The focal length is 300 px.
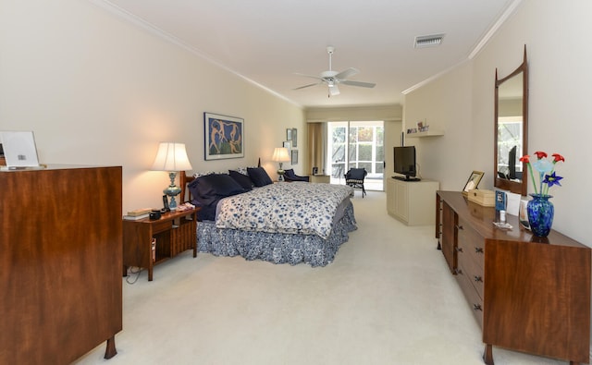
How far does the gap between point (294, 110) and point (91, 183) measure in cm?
738

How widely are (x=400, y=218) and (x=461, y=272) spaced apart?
3029 millimetres

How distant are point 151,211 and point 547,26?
3932mm

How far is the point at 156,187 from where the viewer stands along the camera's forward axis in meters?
3.71

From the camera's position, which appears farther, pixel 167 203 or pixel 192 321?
pixel 167 203

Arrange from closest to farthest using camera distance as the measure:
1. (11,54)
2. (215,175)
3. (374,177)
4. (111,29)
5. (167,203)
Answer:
(11,54) → (111,29) → (167,203) → (215,175) → (374,177)

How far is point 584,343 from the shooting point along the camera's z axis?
170 centimetres

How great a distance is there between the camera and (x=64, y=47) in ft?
8.40

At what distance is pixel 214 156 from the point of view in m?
4.78

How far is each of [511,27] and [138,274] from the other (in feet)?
15.1

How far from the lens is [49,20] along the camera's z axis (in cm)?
244

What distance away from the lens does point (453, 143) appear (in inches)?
200

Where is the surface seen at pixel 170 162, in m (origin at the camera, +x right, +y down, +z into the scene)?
(-1.43, -0.23, 3.45)

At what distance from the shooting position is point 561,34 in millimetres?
2146

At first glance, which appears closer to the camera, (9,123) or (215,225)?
(9,123)

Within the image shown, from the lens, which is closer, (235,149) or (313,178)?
(235,149)

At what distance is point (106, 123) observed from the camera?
2.97 metres

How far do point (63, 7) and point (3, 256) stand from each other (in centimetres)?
226

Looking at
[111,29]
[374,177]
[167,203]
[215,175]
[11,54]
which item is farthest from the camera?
[374,177]

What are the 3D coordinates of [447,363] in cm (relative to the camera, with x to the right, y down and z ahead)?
(94, 112, 187)

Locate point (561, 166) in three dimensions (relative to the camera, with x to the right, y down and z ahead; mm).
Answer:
(1872, -111, 2137)

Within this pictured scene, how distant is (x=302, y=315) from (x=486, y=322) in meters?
1.26

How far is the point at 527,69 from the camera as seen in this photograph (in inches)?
104
